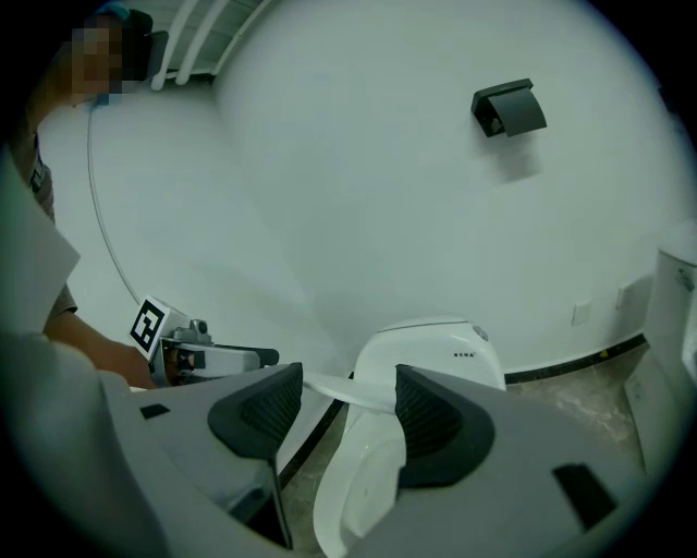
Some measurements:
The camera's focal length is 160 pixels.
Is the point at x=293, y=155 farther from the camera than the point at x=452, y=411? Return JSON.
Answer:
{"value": true}
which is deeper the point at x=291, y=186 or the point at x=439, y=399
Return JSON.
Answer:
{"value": "point at x=291, y=186"}
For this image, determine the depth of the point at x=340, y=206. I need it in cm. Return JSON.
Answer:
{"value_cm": 61.5}
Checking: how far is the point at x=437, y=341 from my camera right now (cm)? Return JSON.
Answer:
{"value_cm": 33.4}
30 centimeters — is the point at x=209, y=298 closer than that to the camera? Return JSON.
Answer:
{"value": false}
